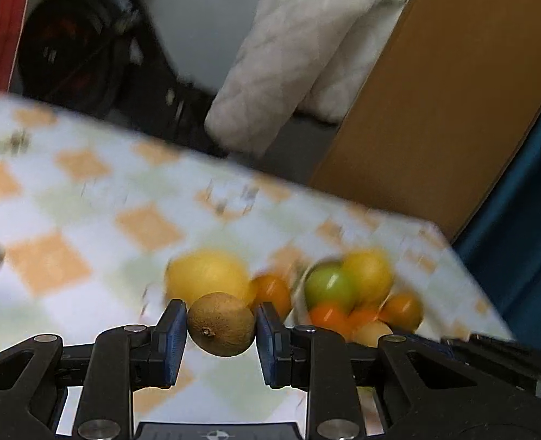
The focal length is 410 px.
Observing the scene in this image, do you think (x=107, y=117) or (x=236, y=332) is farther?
(x=107, y=117)

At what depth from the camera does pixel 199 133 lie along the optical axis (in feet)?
3.538

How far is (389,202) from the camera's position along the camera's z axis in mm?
762

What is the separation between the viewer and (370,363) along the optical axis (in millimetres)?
98

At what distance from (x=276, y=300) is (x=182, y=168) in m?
0.239

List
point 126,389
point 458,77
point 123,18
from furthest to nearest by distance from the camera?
point 123,18 → point 458,77 → point 126,389

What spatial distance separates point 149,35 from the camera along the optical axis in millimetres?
1040

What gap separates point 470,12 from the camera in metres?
0.576

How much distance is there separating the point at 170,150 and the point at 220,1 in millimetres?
955

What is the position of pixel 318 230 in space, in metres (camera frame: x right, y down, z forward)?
(0.061, 0.014, 0.510)

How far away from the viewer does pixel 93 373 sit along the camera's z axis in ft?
0.254

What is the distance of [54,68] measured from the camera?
3.630ft

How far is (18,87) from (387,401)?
1.513 m

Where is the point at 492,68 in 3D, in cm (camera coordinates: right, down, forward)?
(39.9, -25.9, 60.5)

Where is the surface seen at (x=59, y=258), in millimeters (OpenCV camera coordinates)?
(-162, 30, 284)

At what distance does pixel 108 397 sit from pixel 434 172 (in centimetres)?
73.7

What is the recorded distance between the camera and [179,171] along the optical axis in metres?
0.476

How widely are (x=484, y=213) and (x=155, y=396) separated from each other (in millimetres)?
688

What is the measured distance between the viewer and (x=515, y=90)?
1.996 ft

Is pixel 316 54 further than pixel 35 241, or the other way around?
pixel 316 54

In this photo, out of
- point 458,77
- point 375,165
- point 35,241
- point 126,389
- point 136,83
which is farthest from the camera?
point 136,83

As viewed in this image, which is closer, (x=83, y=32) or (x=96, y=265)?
(x=96, y=265)

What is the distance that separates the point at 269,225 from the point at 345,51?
1.767ft
